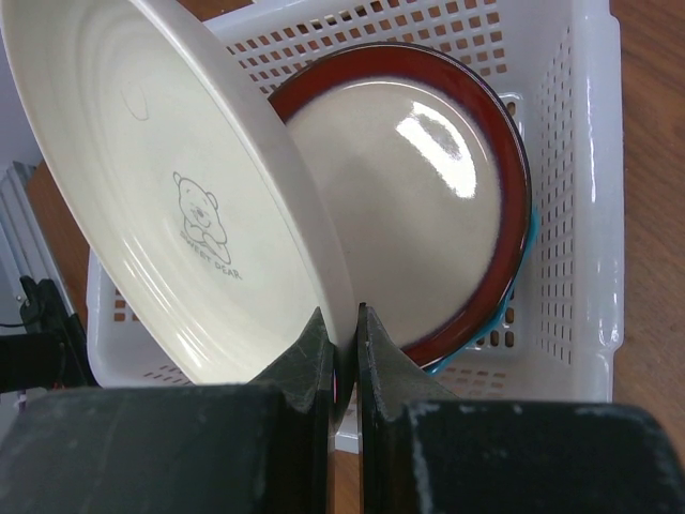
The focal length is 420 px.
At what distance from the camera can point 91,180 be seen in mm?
212

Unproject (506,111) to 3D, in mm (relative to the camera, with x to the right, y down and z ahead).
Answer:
(80, -78, 214)

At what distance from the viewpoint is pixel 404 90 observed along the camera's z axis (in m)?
0.252

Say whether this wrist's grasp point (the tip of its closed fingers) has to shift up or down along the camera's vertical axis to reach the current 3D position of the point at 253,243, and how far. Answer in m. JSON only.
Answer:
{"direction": "up", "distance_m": 0.026}

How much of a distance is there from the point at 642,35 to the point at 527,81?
0.075 meters

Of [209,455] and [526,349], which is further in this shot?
[526,349]

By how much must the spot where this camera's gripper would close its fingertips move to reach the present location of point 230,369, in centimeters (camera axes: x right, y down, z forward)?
(-5.9, 3.6, 6.3)

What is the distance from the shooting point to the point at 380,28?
261mm

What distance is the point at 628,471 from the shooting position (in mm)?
30

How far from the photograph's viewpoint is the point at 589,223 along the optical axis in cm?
17.6

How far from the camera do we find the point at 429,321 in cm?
23.9

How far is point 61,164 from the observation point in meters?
0.203

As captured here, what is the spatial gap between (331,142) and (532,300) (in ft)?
0.534

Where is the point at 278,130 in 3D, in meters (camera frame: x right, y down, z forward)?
(-0.017, -0.032, 0.099)

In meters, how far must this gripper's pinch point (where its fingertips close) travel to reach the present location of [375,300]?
0.106

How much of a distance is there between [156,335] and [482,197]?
0.633ft

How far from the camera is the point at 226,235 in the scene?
180 millimetres

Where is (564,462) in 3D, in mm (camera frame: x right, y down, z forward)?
(16, 15, 30)

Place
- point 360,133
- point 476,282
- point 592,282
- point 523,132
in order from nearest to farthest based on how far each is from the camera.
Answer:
1. point 592,282
2. point 476,282
3. point 360,133
4. point 523,132

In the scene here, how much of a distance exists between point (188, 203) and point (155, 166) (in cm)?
2.3

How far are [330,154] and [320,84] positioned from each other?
4.7 centimetres

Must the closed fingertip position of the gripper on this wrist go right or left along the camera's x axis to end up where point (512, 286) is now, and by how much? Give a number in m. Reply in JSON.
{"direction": "right", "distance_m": 0.083}

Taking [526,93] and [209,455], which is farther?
[526,93]

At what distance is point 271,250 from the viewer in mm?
161

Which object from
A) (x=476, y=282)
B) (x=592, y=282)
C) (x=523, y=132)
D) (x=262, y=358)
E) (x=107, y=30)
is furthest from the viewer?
(x=523, y=132)

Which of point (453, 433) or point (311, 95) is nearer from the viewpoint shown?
point (453, 433)

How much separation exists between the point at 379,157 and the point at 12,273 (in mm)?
578
